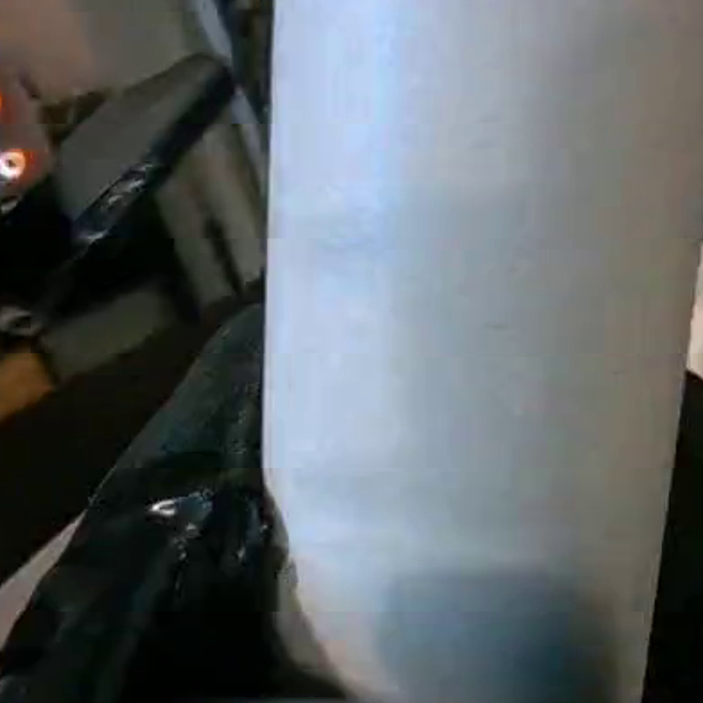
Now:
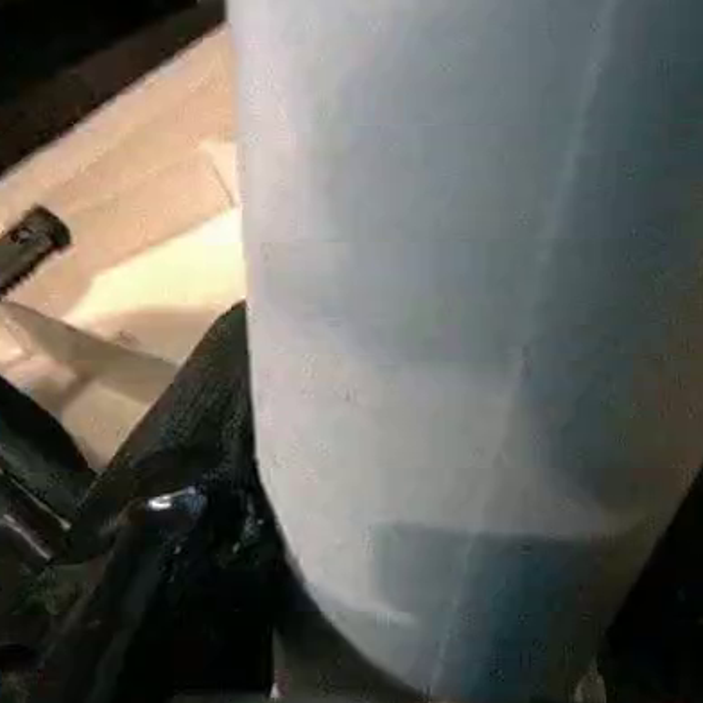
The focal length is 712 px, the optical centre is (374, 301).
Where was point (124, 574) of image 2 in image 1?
on the gripper
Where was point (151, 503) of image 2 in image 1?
on the gripper
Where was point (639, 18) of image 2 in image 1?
out of view
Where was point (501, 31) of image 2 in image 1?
out of view
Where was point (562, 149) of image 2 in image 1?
out of view
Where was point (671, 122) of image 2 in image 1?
out of view
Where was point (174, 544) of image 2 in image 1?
on the gripper
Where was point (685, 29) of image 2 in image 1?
out of view
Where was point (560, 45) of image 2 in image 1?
out of view
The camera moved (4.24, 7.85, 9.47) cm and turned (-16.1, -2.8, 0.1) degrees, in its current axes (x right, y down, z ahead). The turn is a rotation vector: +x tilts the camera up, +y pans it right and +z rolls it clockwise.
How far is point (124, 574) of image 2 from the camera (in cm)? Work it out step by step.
Same point in image 1: it moves with the camera, so can't triangulate
Depth by eye ≈ 6.4 cm
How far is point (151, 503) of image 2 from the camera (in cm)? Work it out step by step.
Same point in image 1: it moves with the camera, so can't triangulate
Depth by eye ≈ 6.9 cm
